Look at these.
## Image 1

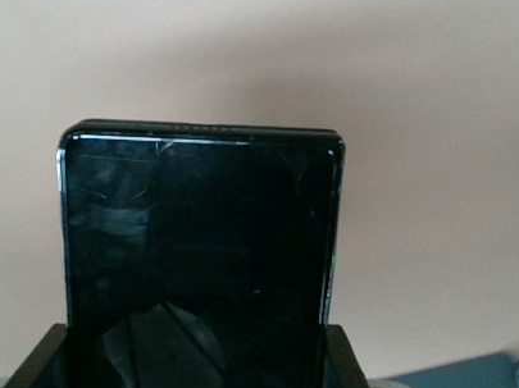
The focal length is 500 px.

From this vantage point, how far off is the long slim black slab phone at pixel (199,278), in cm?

13.1 cm

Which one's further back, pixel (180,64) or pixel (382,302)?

pixel (382,302)

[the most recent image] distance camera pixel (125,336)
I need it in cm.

13.5 cm

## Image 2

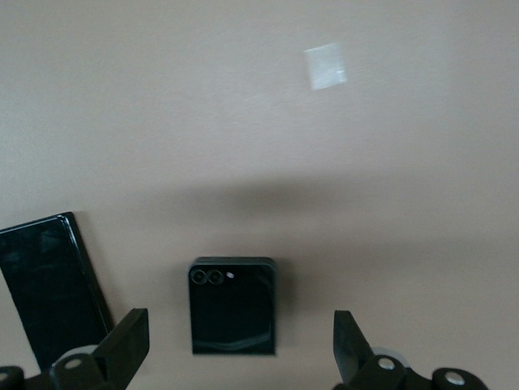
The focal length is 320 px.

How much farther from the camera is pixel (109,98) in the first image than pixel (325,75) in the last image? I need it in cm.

8.1 cm

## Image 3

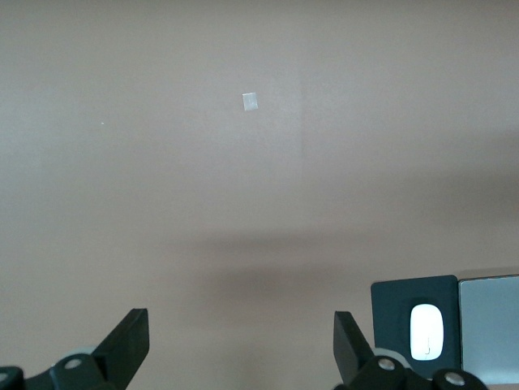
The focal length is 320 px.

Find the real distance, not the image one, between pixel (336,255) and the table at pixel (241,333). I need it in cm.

24.2 cm

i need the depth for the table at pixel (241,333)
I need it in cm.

61.9 cm

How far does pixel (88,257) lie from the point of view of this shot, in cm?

61.6 cm

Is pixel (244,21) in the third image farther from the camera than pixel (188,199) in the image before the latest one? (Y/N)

Y

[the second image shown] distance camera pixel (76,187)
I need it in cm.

25.5 cm

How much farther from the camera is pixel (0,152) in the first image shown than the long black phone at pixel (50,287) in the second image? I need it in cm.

6.1 cm

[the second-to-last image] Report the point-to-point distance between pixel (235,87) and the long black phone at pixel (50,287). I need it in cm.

22.5 cm

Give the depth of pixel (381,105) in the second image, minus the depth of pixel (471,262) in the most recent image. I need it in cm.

-34.8 cm

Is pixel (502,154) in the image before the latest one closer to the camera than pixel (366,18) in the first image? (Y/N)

Y

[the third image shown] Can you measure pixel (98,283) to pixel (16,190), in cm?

24.1 cm

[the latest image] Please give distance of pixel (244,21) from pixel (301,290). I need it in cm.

50.0 cm

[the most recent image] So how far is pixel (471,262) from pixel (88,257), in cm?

73.2 cm

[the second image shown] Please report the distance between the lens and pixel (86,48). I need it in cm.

23.5 cm

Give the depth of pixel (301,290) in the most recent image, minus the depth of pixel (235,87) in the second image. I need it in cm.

36.8 cm

